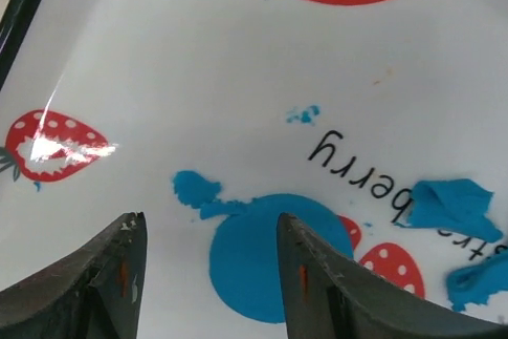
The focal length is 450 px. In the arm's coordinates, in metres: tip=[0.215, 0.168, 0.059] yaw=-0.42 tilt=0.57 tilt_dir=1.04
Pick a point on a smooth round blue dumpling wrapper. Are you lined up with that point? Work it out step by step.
Smooth round blue dumpling wrapper: pixel (246, 280)
Going straight down, the gripper lands at: (202, 182)
Offset right in the picture ≈ 0.019 m
Offset up in the picture ≈ -0.046 m
Picture right, in the arm's axes = (cos(yaw), sin(yaw)) = (cos(-0.42), sin(-0.42)) = (0.913, -0.408)
Picture up, in the arm's axes = (-sin(yaw), cos(yaw)) = (0.408, 0.913)
Move = offset right * picture right + offset up * picture up = 0.019 * (0.913, -0.408) + (-0.046) * (0.408, 0.913) = (-0.001, -0.050) m
New position = tip + move = (0.215, 0.168) + (-0.001, -0.050) = (0.214, 0.118) m
Length of the move = sqrt((-0.001)^2 + (-0.050)^2) = 0.050 m
Lined up (within 0.02 m)? 0.050 >= 0.02, so no
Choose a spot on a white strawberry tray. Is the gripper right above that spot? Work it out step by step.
White strawberry tray: pixel (335, 66)
Going straight down, the gripper lands at: (202, 182)
Offset right in the picture ≈ 0.052 m
Offset up in the picture ≈ 0.047 m
Picture right, in the arm's axes = (cos(yaw), sin(yaw)) = (cos(-0.42), sin(-0.42)) = (0.913, -0.408)
Picture up, in the arm's axes = (-sin(yaw), cos(yaw)) = (0.408, 0.913)
Move = offset right * picture right + offset up * picture up = 0.052 * (0.913, -0.408) + 0.047 * (0.408, 0.913) = (0.067, 0.022) m
New position = tip + move = (0.215, 0.168) + (0.067, 0.022) = (0.282, 0.190) m
Length of the move = sqrt(0.067^2 + 0.022^2) = 0.071 m
Lined up (within 0.02 m)? 0.071 >= 0.02, so no
